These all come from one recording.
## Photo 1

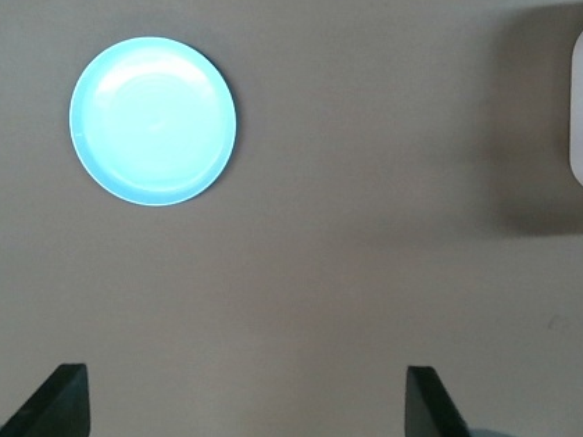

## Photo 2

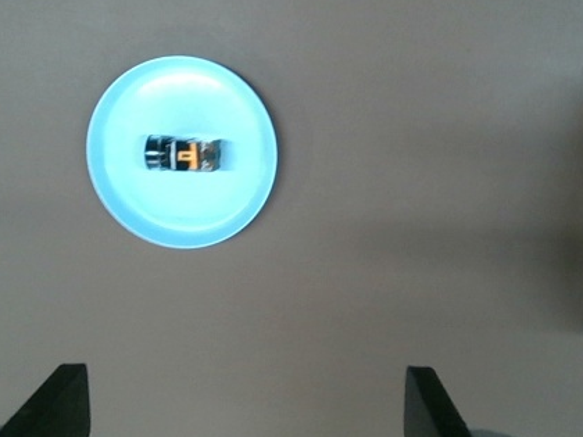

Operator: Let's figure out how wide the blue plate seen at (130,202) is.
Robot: 186 millimeters.
